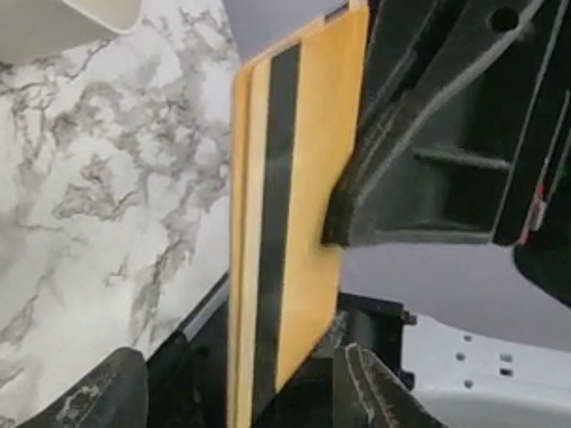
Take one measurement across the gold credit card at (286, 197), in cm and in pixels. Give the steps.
Actual span ≈ 8.5 cm
Edges: (266, 402), (304, 26)
Span in pixels = sqrt((304 - 266)^2 + (402 - 26)^2) = 378 px
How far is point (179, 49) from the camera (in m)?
0.634
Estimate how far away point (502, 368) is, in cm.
50.2
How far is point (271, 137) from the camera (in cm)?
15.6
